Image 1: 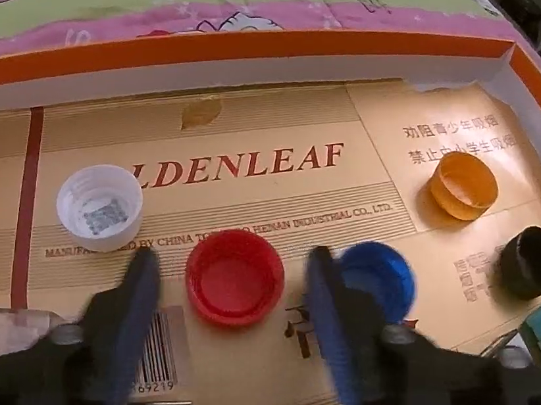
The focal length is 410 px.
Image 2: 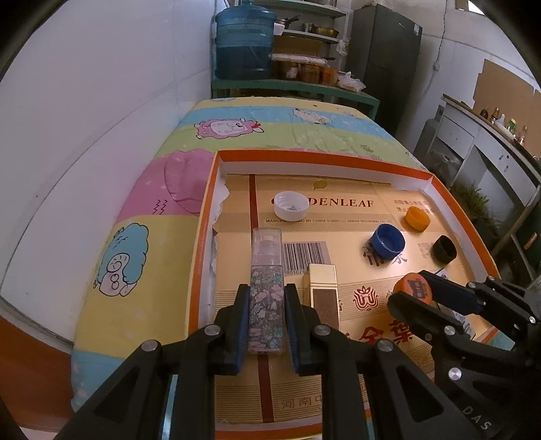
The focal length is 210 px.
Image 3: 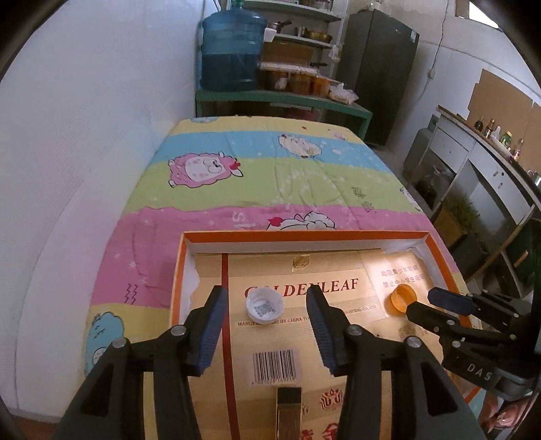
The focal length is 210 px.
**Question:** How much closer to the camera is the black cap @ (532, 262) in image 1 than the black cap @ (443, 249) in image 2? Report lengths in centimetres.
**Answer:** 2.4 cm

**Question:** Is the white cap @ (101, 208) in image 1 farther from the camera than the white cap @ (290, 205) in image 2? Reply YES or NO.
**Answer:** NO

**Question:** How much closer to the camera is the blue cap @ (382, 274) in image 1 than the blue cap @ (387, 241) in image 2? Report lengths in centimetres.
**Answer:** 3.9 cm

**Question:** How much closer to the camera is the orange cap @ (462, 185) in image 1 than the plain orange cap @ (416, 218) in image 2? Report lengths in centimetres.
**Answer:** 3.2 cm

